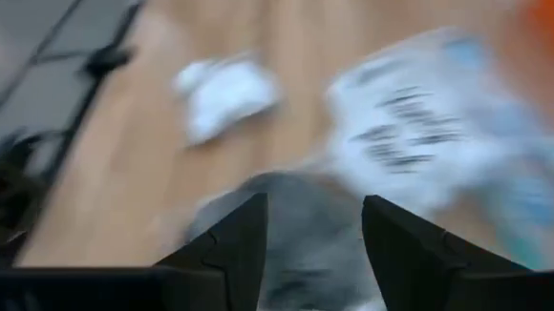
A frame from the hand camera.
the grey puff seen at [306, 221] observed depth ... 19.3 cm
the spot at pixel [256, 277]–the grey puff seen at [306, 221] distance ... 11.1 cm
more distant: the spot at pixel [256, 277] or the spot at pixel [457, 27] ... the spot at pixel [457, 27]
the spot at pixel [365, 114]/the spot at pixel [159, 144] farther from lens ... the spot at pixel [159, 144]
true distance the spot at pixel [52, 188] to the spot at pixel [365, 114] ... 25.9 cm
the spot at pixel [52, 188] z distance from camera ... 26.0 cm
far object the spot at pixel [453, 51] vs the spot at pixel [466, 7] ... the spot at pixel [466, 7]
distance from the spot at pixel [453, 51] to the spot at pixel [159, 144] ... 24.5 cm
